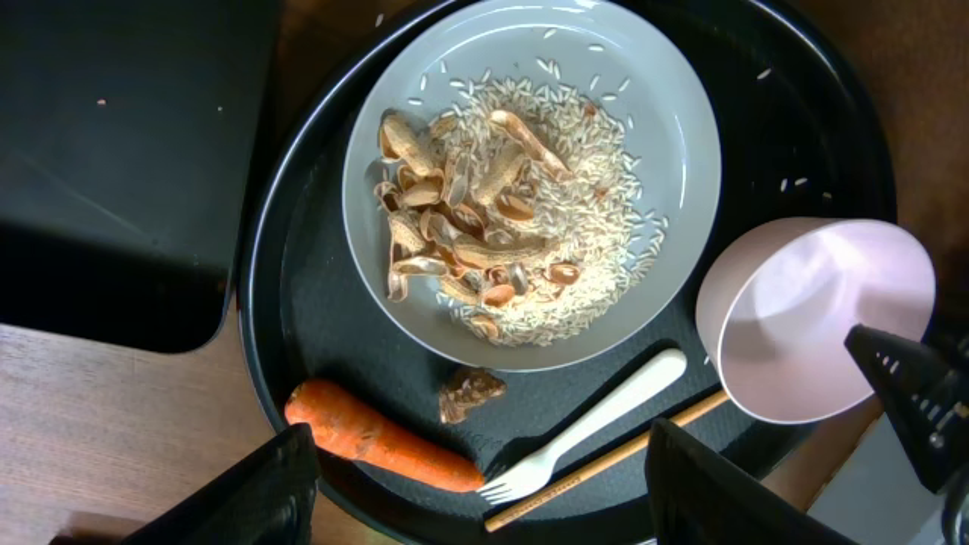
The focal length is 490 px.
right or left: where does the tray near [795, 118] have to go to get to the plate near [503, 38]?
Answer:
left
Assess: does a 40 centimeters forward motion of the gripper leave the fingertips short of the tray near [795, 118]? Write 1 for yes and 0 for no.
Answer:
0
